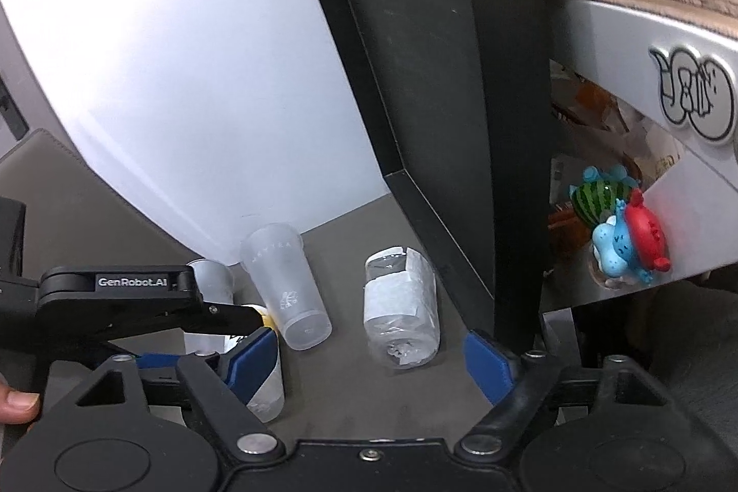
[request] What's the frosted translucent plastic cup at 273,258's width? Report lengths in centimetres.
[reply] Around 6.3 centimetres, I'd say.
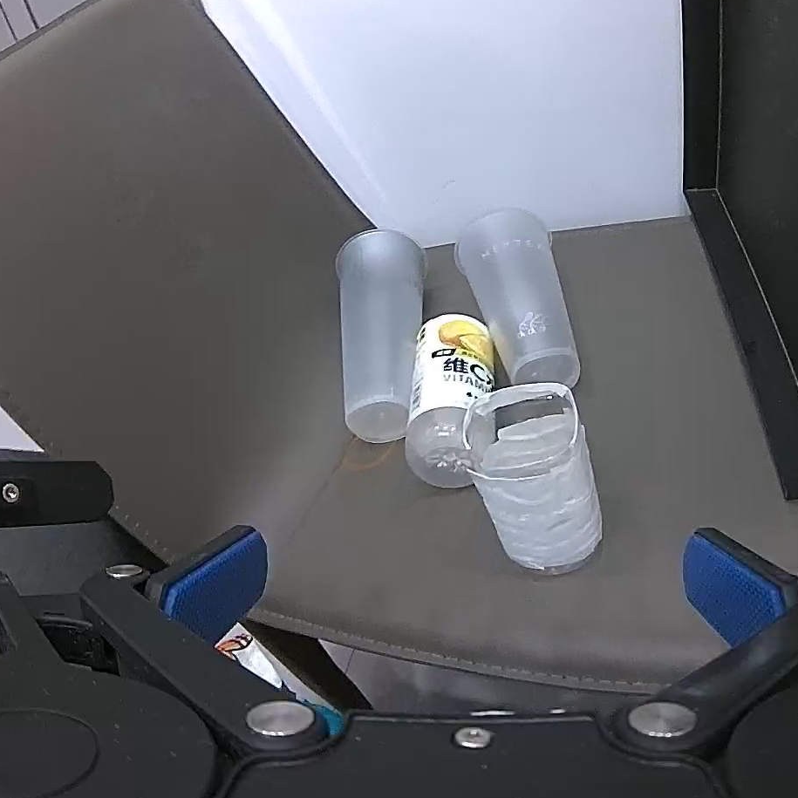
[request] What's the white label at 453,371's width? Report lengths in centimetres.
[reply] Around 5.7 centimetres, I'd say.
